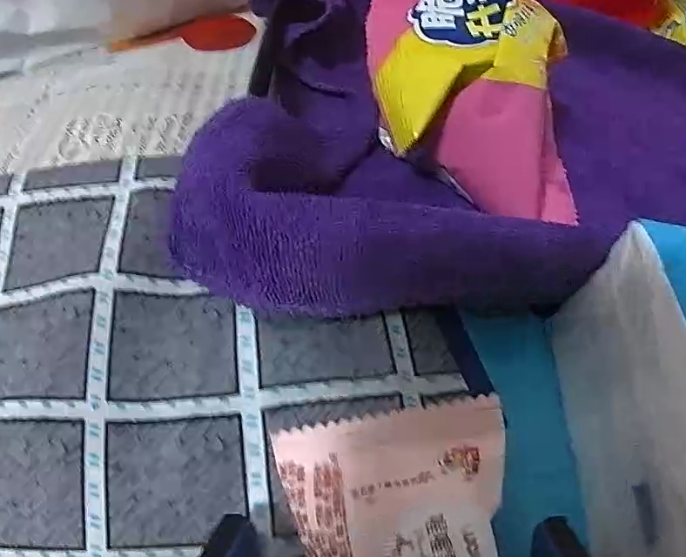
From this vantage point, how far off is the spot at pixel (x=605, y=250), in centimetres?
13.3cm

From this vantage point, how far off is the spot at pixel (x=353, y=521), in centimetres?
10.4cm

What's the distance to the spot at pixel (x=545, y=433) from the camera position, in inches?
5.3in

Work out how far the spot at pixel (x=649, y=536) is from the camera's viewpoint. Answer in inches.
3.7in

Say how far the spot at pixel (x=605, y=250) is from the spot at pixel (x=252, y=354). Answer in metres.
0.100m

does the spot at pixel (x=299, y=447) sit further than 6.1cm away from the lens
yep

